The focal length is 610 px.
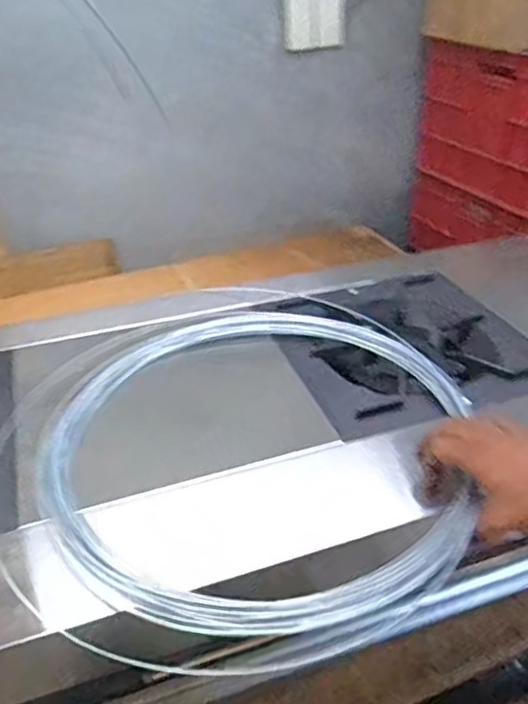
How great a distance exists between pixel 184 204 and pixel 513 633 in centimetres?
124.1

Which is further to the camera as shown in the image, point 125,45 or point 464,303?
point 125,45

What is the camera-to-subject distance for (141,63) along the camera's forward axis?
1.410 m

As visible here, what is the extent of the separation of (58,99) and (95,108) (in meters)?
0.082

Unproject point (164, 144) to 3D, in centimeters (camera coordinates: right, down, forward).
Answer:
(-24.9, -51.6, 151.8)

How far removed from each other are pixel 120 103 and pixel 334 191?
601 mm

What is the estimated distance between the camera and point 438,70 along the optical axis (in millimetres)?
1499

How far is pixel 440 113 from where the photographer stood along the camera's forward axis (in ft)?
5.044

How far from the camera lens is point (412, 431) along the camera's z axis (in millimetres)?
600

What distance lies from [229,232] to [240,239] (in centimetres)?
3.5

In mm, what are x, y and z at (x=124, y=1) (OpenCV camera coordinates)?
(-305, -769, 1334)

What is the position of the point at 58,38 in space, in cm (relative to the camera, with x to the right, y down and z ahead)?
(-45.3, -68.9, 134.0)

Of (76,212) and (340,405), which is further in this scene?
(76,212)

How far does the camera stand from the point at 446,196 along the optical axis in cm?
157.8

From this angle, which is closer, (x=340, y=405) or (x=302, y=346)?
(x=340, y=405)

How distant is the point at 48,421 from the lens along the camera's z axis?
626 millimetres

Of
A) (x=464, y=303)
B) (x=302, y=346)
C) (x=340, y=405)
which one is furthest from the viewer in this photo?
(x=464, y=303)

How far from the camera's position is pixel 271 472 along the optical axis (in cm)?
59.6

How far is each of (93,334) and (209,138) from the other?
931mm

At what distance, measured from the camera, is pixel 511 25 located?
1.263 metres

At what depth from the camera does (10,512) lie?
1.751ft

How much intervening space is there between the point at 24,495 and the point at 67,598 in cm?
11.6

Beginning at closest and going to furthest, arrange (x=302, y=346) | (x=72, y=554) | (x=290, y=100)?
(x=72, y=554) → (x=302, y=346) → (x=290, y=100)
